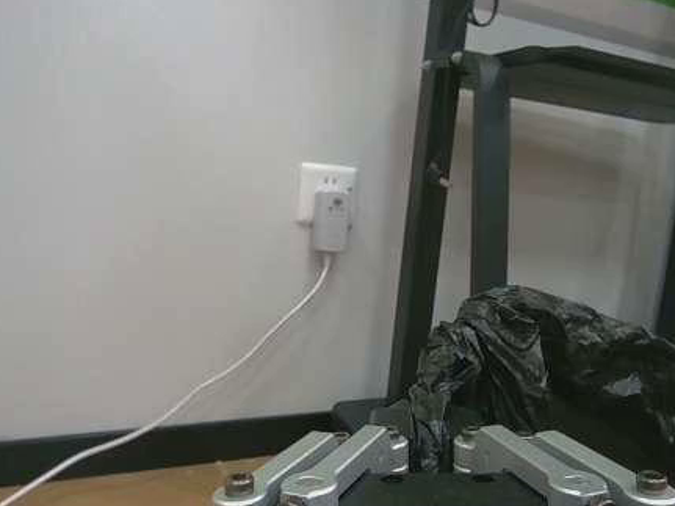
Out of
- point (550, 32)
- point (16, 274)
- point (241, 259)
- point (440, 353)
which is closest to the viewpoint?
point (440, 353)

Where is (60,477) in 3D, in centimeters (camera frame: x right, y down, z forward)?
(-34.9, 28.4, 80.0)

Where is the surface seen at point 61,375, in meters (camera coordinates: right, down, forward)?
(-0.343, 0.154, 0.796)

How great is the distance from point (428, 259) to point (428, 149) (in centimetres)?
14.5

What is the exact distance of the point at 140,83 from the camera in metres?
0.776

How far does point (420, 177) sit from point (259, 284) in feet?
0.875

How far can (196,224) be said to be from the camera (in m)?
0.828

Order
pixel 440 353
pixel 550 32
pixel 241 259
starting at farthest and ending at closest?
pixel 550 32 → pixel 241 259 → pixel 440 353

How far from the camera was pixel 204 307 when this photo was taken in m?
0.849

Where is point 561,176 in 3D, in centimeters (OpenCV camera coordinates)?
(38.7, -13.2, 104.2)

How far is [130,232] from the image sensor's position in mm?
799

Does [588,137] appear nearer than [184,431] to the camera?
No

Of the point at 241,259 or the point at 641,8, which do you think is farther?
the point at 641,8

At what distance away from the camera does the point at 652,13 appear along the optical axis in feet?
3.475

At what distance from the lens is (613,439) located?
26.6cm

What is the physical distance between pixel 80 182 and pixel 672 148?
1018mm

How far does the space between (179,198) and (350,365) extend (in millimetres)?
354

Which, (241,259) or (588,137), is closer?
(241,259)

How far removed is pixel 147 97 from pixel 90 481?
1.610 feet

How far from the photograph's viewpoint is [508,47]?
96.3cm

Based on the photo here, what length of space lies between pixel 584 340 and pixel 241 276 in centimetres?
64.1

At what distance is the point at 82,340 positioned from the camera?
79.8 centimetres

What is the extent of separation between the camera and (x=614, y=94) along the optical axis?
0.800 meters
